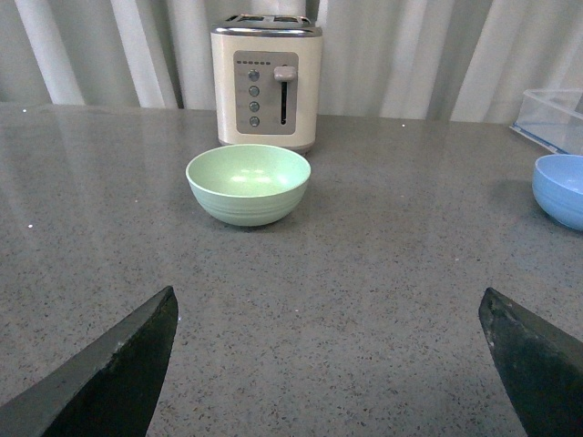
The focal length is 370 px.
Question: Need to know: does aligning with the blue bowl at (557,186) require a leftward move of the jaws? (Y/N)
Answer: N

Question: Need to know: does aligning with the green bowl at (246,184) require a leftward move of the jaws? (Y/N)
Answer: Y

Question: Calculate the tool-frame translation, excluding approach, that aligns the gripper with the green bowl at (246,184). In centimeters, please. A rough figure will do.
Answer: 6 centimeters left, then 12 centimeters down

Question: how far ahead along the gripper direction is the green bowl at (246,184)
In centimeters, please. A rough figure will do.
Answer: 35 centimeters

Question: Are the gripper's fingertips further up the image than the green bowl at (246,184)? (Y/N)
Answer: N

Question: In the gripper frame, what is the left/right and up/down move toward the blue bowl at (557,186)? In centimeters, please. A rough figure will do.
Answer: 29 centimeters right, then 10 centimeters down

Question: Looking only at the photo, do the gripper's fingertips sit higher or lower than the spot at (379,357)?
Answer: higher

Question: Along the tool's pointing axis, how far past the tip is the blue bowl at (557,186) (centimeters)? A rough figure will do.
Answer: 29 centimeters

